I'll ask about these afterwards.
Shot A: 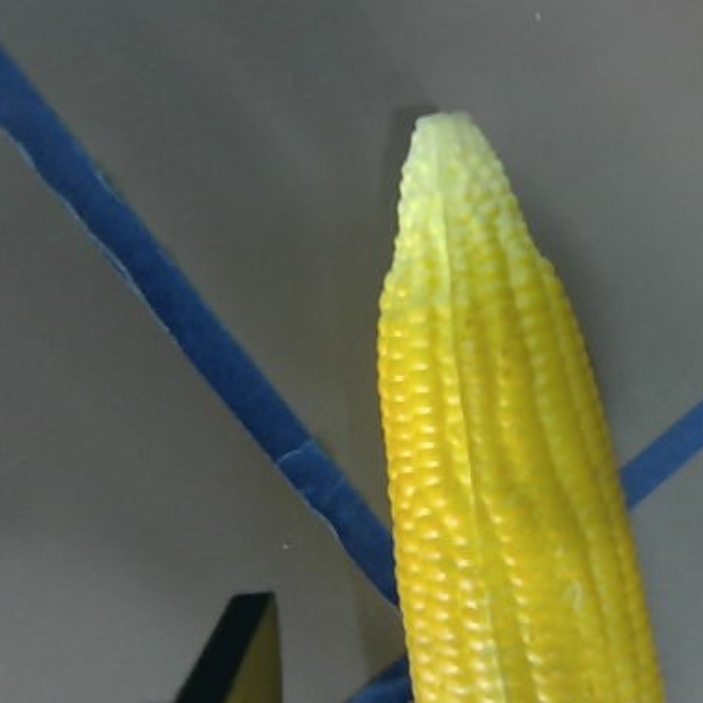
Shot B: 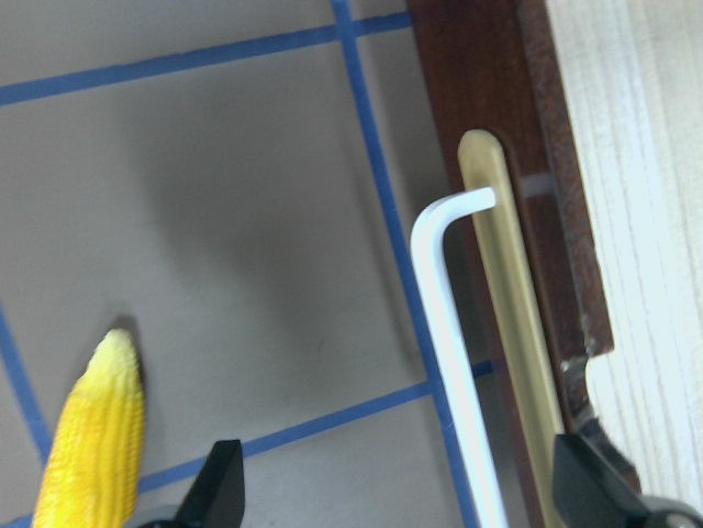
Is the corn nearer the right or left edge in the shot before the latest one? right
